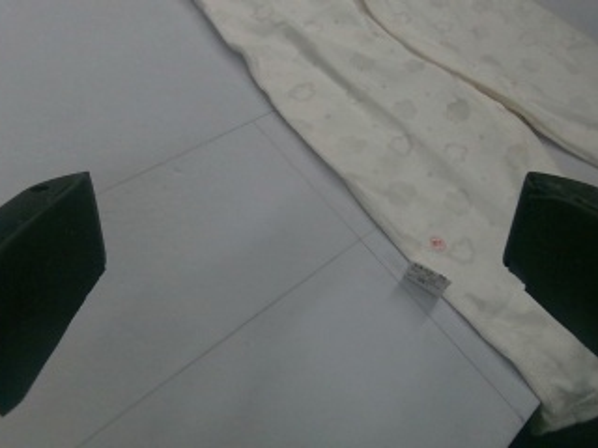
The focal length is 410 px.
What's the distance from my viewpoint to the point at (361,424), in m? Roughly 0.166 m
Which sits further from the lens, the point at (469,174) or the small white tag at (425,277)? The point at (469,174)
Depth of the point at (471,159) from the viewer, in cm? Roughly 24.9 cm
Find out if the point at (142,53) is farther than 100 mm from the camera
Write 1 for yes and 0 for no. 1
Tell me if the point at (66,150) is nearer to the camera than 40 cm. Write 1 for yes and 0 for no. 1
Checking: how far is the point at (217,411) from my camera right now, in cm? Roughly 15.7 cm
